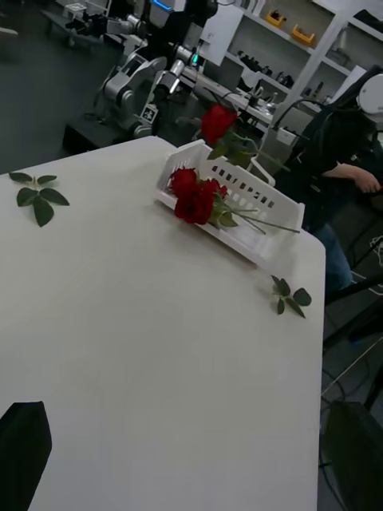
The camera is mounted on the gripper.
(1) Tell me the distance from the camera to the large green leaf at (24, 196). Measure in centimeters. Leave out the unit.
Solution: 58.4
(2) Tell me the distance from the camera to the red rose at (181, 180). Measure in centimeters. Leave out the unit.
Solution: 77.5
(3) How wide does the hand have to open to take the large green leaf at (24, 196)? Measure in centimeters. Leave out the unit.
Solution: 3.0
